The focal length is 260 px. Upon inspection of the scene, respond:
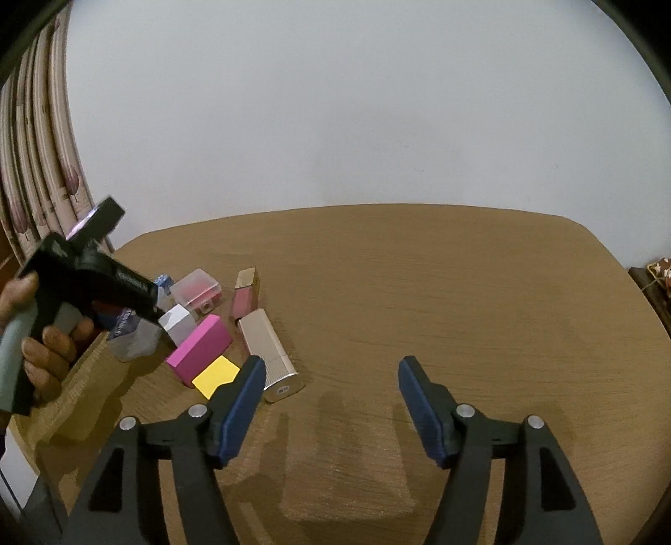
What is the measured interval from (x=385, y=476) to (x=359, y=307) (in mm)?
168

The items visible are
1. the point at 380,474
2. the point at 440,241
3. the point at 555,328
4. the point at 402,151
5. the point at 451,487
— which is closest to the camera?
the point at 451,487

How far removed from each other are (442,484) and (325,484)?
0.08 m

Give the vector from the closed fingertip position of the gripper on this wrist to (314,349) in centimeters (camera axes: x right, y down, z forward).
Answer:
(-1.9, 2.1, 10.5)

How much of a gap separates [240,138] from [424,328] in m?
0.51

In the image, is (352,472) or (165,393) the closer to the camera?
(352,472)

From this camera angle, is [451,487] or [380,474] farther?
[380,474]

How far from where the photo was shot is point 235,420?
0.246 ft

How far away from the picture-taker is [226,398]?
0.08m

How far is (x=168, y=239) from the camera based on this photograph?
52.5 centimetres

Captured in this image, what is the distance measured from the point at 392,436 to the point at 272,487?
3.66 inches

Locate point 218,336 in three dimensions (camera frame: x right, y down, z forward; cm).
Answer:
(-11.0, 4.7, 22.6)

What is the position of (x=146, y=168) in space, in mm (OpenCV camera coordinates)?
(-532, -333, 534)

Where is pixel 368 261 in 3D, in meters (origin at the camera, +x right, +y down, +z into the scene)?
(0.042, -0.032, 0.324)

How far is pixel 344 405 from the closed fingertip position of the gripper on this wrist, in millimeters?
79

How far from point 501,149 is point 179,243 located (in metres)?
0.68

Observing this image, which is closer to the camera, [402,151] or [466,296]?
[466,296]

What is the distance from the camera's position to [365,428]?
0.17 metres

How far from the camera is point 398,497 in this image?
120 mm

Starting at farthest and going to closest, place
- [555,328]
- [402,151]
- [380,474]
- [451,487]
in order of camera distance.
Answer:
1. [402,151]
2. [555,328]
3. [380,474]
4. [451,487]

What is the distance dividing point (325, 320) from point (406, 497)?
7.12 inches

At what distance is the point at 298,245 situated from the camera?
0.38m

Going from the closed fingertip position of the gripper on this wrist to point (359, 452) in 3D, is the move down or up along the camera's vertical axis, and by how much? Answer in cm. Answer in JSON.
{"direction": "down", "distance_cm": 7.8}

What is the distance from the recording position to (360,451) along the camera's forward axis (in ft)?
0.50

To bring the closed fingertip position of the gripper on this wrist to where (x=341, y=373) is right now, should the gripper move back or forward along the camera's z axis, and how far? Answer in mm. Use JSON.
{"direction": "forward", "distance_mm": 80}

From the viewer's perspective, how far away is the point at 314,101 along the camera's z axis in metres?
0.39

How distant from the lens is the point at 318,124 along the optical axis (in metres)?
0.42
